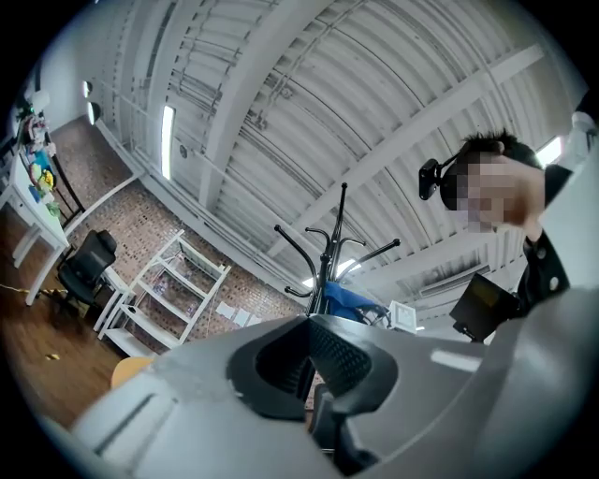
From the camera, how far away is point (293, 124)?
135.1 centimetres

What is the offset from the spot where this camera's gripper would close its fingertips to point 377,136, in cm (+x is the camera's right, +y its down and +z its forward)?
(75.1, -122.0, 108.1)

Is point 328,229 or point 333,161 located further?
point 328,229

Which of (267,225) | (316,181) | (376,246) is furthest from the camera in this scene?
(267,225)

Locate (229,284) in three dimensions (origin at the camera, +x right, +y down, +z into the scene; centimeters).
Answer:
(-151.9, 79.4, 252.7)

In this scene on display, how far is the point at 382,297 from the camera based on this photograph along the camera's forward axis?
3.16 metres

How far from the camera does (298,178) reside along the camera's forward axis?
182.2 centimetres

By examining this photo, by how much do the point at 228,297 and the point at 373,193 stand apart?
2.99 m

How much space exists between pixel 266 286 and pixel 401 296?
317.1 cm

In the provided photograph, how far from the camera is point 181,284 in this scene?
1.95 meters

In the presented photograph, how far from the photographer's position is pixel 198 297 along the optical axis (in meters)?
2.06

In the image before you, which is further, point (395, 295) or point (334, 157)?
point (395, 295)

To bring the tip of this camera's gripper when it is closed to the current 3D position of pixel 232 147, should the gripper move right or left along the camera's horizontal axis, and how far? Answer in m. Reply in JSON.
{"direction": "left", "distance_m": 1.098}

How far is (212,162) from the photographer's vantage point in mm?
1573

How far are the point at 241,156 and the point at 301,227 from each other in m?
1.43

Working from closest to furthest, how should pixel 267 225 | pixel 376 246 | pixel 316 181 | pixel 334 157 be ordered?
pixel 334 157, pixel 316 181, pixel 376 246, pixel 267 225

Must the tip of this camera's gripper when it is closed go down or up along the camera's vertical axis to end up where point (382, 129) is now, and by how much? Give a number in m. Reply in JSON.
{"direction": "up", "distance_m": 1.268}

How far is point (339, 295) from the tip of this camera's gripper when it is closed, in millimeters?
223

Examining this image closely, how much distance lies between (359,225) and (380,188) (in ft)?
2.11

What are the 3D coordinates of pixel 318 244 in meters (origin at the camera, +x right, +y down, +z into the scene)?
(0.222, -0.002, 2.582)

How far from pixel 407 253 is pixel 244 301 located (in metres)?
3.13

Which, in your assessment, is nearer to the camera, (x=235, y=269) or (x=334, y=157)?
(x=334, y=157)

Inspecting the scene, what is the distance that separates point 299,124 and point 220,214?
250.9cm

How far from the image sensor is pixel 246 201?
7.826ft

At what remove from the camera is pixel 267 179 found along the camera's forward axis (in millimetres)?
1960

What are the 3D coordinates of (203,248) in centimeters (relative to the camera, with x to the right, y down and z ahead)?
(-209.5, 7.3, 249.1)

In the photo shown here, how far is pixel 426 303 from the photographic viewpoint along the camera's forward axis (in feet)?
7.70
